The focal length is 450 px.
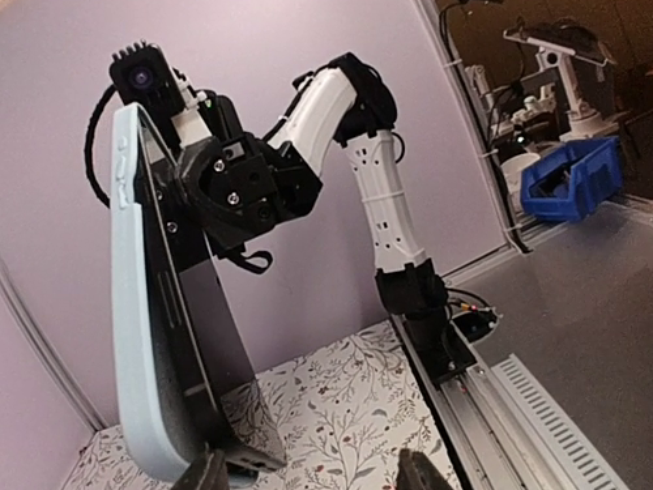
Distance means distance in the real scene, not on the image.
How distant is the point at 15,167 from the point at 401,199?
0.773 m

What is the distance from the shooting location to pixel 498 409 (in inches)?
18.93

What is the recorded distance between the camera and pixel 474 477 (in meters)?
0.406

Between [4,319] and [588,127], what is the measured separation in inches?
64.17

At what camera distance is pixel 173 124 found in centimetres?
26.6

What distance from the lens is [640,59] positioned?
3485 mm

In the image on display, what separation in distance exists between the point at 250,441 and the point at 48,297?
36.77 inches

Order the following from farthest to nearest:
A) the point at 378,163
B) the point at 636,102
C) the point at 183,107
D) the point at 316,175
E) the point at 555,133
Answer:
the point at 636,102 > the point at 555,133 > the point at 378,163 > the point at 316,175 > the point at 183,107

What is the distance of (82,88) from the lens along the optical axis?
736 mm

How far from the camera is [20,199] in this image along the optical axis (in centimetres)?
78.0

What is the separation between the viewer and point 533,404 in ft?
1.513

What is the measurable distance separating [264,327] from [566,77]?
1130 mm

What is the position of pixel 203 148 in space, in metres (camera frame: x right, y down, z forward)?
(-0.068, -0.053, 0.235)

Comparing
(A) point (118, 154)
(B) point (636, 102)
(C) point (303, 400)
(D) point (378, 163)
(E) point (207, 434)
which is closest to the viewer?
(E) point (207, 434)

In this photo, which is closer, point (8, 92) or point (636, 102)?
point (8, 92)

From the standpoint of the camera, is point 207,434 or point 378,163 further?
point 378,163

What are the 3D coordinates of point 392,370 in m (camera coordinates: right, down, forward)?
(0.103, 0.194, 0.668)

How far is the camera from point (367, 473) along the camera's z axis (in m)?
0.481

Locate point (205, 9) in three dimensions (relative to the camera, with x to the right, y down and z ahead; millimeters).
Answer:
(-218, -432, 719)

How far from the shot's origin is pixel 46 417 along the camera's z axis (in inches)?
30.47

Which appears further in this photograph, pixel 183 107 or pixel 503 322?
pixel 503 322

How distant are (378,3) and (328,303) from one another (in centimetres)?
58.4

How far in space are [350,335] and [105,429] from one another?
0.635 meters
